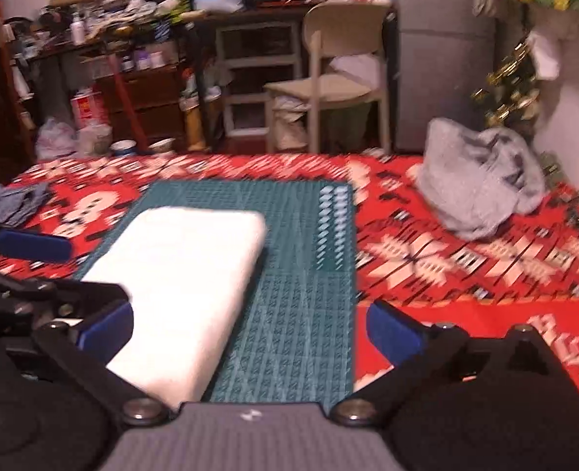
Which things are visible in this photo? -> A red patterned tablecloth, a dark green mat, a white object, crumpled grey cloth, a chair and parts of a black gripper are visible.
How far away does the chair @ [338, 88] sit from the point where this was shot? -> About 125.6cm
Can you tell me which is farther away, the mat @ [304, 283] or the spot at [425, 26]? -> The spot at [425, 26]
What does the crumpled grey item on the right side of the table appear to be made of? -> It appears to be made of fabric.
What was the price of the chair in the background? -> The photo cannot show that.
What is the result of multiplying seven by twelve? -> Seven multiplied by twelve equals eighty-four.
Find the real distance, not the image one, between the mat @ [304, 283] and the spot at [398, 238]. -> About 12.4cm
